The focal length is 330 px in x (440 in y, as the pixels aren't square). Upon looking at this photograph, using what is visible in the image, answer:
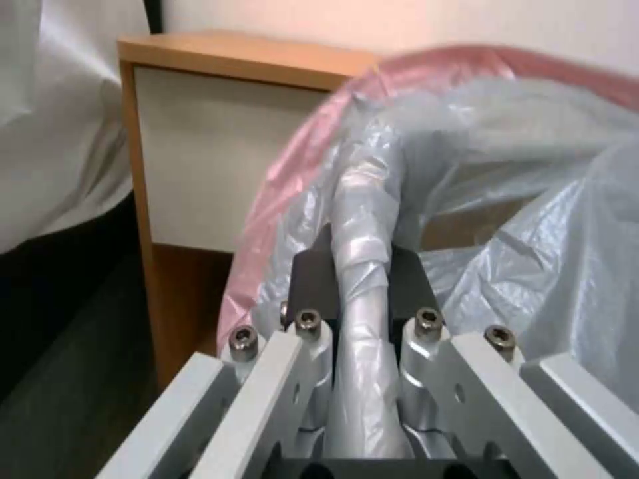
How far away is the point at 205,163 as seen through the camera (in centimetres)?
34.4

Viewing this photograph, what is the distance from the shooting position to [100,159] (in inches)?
14.67

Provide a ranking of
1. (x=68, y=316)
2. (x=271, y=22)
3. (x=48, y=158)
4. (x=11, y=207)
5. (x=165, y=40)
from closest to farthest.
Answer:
(x=11, y=207), (x=48, y=158), (x=165, y=40), (x=68, y=316), (x=271, y=22)

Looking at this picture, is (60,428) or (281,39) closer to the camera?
(60,428)

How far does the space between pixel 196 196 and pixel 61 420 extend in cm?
32.7

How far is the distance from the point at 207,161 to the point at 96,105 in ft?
0.467

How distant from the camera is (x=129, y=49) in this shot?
295mm

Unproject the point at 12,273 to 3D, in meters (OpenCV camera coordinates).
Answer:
(-0.284, 0.024, 0.296)

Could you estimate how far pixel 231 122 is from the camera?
12.89 inches

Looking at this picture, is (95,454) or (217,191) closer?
(217,191)

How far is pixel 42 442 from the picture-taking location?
414 millimetres

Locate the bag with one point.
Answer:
[466,173]

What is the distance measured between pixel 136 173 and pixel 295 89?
188 mm

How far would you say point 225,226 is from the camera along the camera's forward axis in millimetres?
368

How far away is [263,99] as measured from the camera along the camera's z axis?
318mm

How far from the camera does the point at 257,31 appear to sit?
600mm

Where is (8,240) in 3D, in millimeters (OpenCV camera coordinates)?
(-254, 1, 262)

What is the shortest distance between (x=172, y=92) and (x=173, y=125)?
25 millimetres
